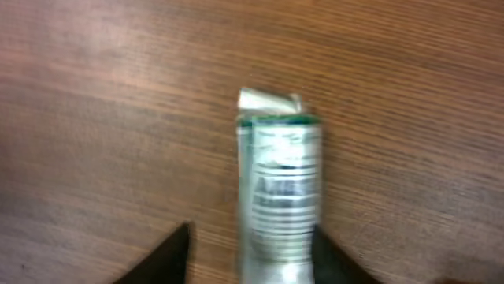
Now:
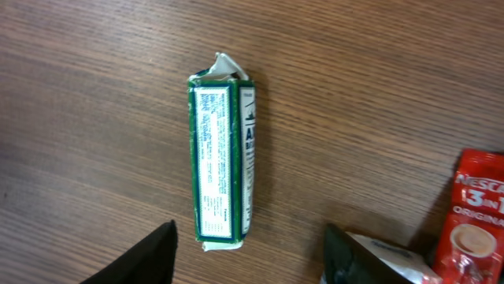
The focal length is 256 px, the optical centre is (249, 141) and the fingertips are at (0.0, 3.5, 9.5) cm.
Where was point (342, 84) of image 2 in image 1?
[462, 116]
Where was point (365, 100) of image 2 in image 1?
[491, 133]
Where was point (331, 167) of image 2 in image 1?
[451, 212]
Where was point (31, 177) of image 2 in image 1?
[61, 242]
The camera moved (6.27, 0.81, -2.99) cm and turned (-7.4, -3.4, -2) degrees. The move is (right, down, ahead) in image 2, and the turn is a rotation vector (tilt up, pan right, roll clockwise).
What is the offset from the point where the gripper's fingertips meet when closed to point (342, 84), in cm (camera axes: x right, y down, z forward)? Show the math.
Same point in image 1: (462, 116)
Lens distortion: small
Without the rotation = (462, 116) rotated by (7.4, 3.4, 2) degrees = (495, 88)
Parallax in x = 495 − 342 = 153 px
Pixels from centre = 495 − 249 = 246 px
Depth = (focal length × move right − pixels from centre × move ahead) / parallax = (256 × 6.27 − 246 × (-2.99)) / 153 = (1605.12 − (-735.54)) / 153 = 2340.66 / 153 = 15.3 cm
Right of the camera = (x − centre x) × depth / focal length = (342 − 249) × 15.3 / 256 = 5.6 cm
Down from the camera = (y − centre y) × depth / focal length = (84 − 141) × 15.3 / 256 = -3.4 cm
From the fingertips = (right, down, depth) − fingertips = (5.6, -3.4, 15.3) − (0.0, 3.5, 9.5) = (5.6, -6.9, 5.8) cm
Would closing now pinch that exact spot? no
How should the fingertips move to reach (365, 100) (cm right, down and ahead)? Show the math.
Same point in image 1: (491, 133)
Lens distortion: small
Without the rotation = (491, 133) rotated by (7.4, 3.4, 2) degrees = (525, 107)
Parallax in x = 525 − 365 = 160 px
Pixels from centre = 525 − 249 = 276 px
Depth = (focal length × move right − pixels from centre × move ahead) / parallax = (256 × 6.27 − 276 × (-2.99)) / 160 = (1605.12 − (-825.24)) / 160 = 2430.36 / 160 = 15.2 cm
Right of the camera = (x − centre x) × depth / focal length = (365 − 249) × 15.2 / 256 = 6.9 cm
Down from the camera = (y − centre y) × depth / focal length = (100 − 141) × 15.2 / 256 = -2.4 cm
From the fingertips = (right, down, depth) − fingertips = (6.9, -2.4, 15.2) − (0.0, 3.5, 9.5) = (6.9, -5.9, 5.7) cm
Would closing now pinch that exact spot? no
